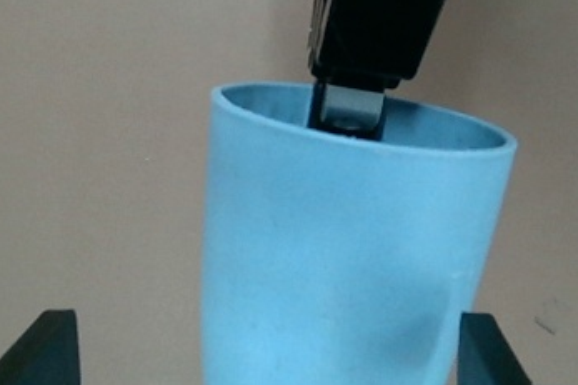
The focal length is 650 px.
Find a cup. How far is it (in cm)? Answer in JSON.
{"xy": [345, 245], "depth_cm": 16.4}
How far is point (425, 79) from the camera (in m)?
0.485
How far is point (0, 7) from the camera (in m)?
0.485
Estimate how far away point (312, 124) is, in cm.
20.2
